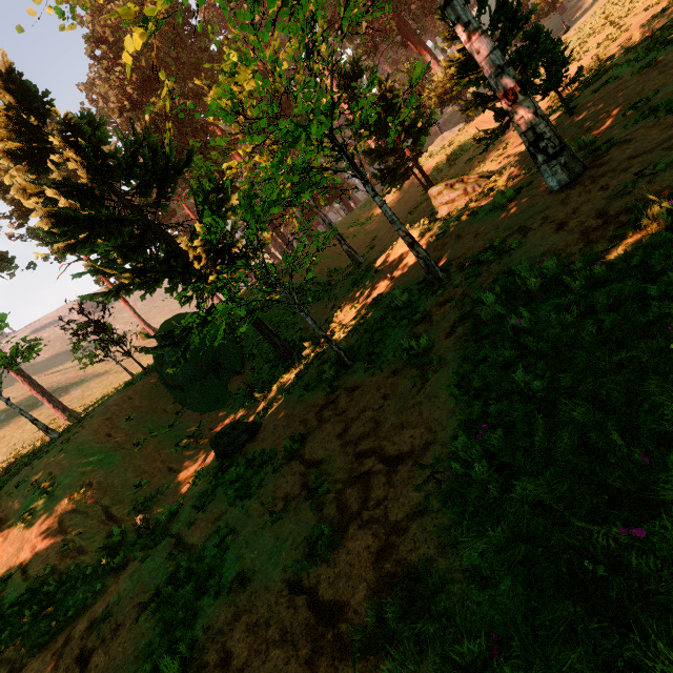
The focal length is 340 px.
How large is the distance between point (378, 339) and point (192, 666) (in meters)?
7.01

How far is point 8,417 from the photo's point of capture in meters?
36.7

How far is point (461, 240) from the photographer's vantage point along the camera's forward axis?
10281 mm

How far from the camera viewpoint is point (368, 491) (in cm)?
503

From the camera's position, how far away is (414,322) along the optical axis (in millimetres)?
8367

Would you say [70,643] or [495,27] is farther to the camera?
[495,27]

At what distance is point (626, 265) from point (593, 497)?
345 centimetres

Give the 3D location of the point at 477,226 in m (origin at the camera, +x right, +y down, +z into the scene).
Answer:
(4.28, -3.32, 10.18)

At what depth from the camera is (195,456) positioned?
13.7 m

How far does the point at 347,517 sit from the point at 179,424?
12.7 m

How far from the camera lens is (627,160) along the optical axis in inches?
266

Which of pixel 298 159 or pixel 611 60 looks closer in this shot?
pixel 298 159

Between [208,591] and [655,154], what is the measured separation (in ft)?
35.5

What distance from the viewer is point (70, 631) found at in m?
7.23

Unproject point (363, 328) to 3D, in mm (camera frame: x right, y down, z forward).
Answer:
(841, -247, 10555)

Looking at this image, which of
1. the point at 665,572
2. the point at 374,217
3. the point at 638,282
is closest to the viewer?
the point at 665,572

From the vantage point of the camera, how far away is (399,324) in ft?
29.1

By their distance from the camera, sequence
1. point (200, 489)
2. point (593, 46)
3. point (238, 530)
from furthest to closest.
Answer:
point (593, 46), point (200, 489), point (238, 530)

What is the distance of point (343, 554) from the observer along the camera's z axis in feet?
14.5

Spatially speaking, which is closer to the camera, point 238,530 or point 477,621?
point 477,621

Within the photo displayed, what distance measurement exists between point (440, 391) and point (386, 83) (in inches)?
692

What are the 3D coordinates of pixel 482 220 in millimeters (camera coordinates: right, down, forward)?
(4477, -3572, 10344)

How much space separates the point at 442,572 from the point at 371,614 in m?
0.82
